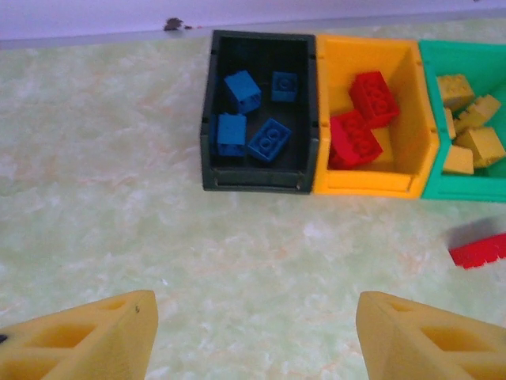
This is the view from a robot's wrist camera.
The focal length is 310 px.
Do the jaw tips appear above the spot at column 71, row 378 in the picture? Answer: yes
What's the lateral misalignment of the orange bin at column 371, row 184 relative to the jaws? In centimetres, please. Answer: right by 12.4 centimetres
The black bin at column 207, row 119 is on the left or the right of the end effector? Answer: left
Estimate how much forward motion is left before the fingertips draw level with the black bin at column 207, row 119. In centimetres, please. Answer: 24.3 centimetres
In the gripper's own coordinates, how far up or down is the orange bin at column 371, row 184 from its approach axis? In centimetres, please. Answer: down by 8.8 centimetres
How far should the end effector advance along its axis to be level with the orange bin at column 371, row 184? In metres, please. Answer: 0.232 metres
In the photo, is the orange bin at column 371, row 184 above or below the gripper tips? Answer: above
